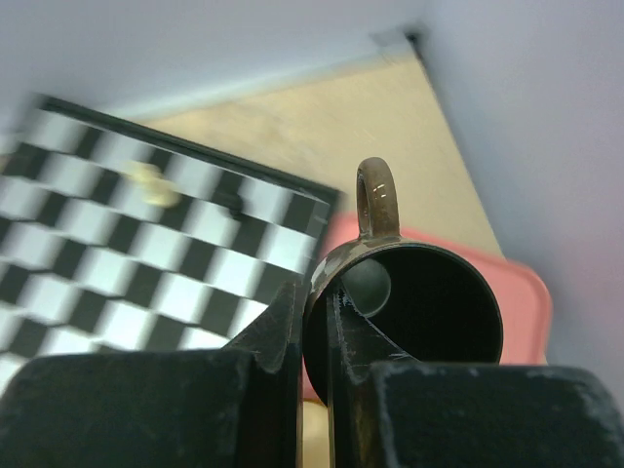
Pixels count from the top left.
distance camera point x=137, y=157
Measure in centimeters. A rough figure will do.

36 cm

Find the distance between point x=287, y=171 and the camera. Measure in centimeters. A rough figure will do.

39 cm

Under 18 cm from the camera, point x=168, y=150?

No

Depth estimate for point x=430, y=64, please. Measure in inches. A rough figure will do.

18 in

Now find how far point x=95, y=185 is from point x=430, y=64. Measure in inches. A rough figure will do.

15 in

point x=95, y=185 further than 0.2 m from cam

Yes

